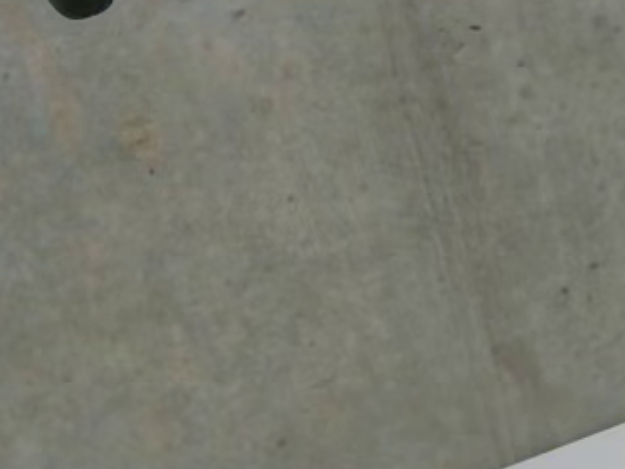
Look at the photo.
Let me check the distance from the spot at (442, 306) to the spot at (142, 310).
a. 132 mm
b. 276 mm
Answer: b.
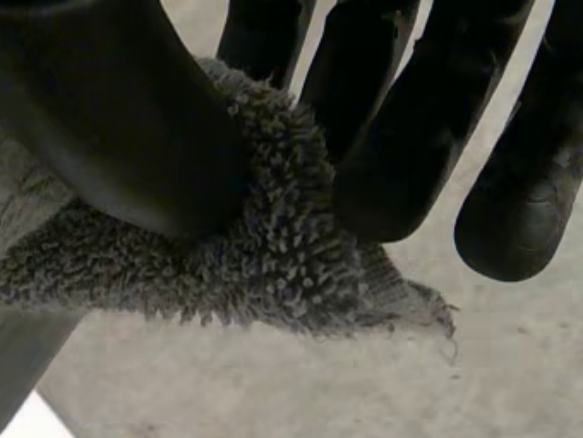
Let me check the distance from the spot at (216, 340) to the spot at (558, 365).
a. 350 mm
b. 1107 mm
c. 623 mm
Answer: a.
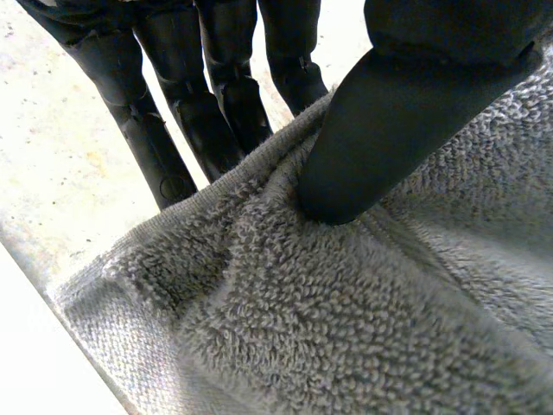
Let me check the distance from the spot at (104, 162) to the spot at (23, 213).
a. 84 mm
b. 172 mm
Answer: b.
